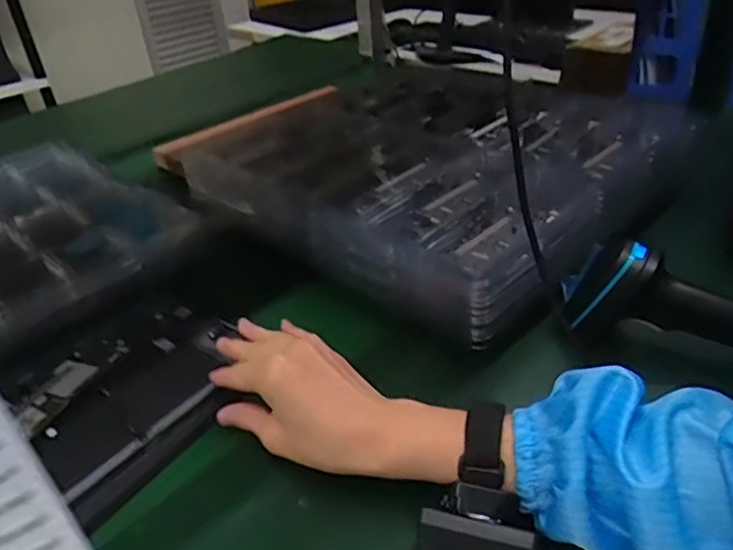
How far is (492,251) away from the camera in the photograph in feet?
1.670

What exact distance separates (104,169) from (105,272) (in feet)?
0.797

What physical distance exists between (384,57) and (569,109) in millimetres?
637

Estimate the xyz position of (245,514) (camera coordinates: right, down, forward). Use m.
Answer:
(-0.081, 0.161, 0.409)

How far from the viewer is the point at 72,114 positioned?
144.1 cm

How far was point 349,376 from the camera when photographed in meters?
0.426

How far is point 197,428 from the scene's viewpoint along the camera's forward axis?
45.7cm

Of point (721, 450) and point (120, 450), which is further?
point (120, 450)

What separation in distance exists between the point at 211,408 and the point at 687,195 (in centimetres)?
49.0

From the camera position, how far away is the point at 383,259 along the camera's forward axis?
0.513 m

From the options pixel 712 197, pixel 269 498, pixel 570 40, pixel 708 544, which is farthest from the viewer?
pixel 570 40

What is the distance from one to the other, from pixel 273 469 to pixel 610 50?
0.895 meters

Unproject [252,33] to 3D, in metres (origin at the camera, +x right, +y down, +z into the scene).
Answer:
(-0.300, -0.633, 1.602)

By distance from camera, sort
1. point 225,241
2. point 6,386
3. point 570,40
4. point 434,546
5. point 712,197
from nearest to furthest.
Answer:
point 434,546, point 6,386, point 712,197, point 225,241, point 570,40

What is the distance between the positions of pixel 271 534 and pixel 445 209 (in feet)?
1.042

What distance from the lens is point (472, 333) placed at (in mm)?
479

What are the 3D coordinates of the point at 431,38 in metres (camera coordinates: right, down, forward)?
(0.140, -0.506, 1.304)

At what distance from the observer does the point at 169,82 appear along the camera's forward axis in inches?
57.93

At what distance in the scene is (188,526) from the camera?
40.3 cm

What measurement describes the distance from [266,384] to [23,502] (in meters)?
0.206

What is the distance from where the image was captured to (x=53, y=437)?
1.530ft

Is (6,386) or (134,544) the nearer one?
(134,544)

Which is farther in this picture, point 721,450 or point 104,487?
point 104,487
